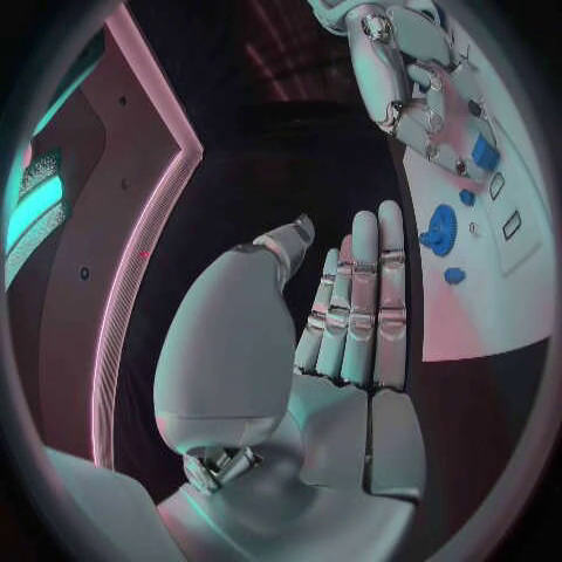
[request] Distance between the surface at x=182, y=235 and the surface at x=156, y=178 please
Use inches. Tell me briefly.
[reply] ~24.7 inches
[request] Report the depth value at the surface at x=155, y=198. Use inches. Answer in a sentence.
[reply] It's roughly 39.8 inches from the lens.
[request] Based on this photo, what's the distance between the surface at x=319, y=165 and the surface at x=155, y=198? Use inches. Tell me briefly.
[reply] 52.0 inches or so.
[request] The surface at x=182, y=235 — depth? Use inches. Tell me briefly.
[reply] About 38.3 inches.
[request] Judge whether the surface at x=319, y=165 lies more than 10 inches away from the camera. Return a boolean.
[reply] true
